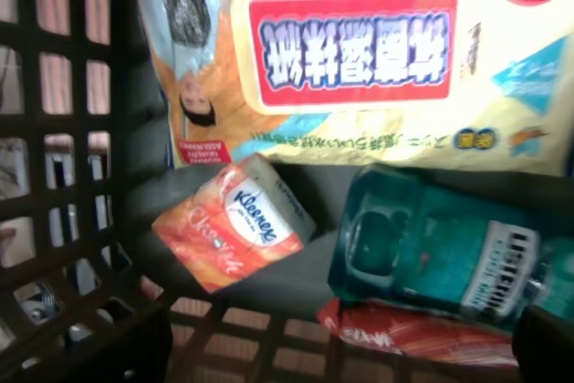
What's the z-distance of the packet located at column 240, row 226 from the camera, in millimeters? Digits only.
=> 181
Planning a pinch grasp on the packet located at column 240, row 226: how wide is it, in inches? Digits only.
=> 2.0
